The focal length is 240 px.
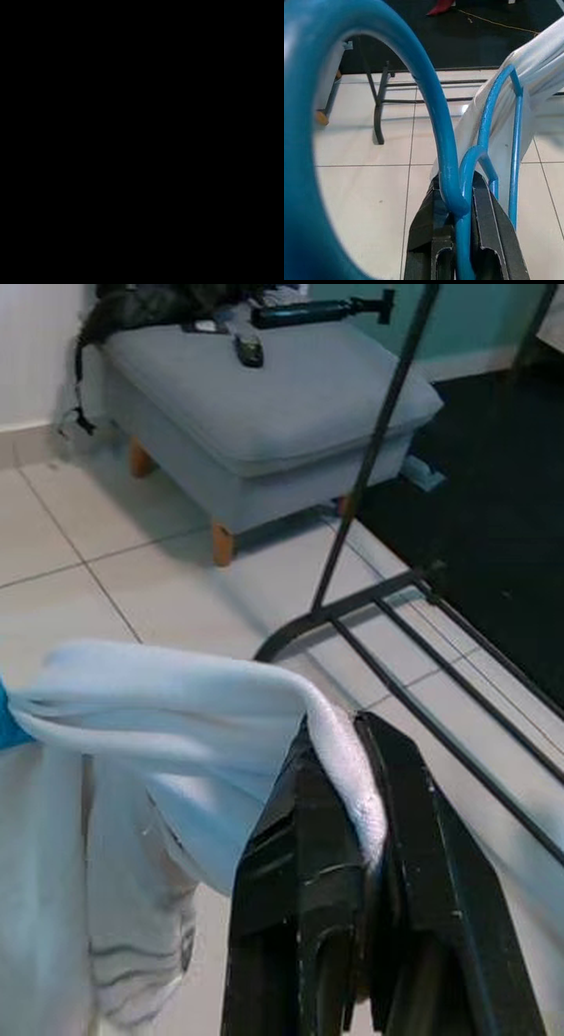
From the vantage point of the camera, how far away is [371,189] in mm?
881

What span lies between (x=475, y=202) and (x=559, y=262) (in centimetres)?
81.2

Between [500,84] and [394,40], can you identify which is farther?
[500,84]

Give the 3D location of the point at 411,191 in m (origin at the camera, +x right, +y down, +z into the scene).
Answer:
(-0.044, 0.186, 0.862)

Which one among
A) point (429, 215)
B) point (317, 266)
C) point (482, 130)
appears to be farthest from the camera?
point (482, 130)

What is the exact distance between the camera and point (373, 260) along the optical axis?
75.1 cm

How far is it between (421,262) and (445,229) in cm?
1.1

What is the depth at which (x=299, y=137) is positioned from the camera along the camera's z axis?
49 millimetres

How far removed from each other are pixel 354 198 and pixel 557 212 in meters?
0.707

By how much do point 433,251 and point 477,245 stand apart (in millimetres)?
12

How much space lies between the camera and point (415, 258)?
0.065 metres

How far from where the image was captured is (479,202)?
7.6 cm

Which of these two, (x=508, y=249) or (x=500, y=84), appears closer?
(x=508, y=249)

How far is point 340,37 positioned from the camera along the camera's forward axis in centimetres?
5.3

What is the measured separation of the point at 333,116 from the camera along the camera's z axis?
43.39 inches

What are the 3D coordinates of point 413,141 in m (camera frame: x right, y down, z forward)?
(-0.040, 0.006, 0.980)

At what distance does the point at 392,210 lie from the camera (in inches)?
32.70

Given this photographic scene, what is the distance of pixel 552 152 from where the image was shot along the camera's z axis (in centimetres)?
89.6

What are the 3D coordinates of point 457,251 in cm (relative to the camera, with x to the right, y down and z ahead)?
(1.0, 3.2, 6.8)

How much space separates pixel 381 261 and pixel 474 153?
30.13 inches

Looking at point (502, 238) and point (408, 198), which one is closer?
point (502, 238)

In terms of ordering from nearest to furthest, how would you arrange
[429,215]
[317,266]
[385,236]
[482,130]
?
[317,266]
[429,215]
[482,130]
[385,236]
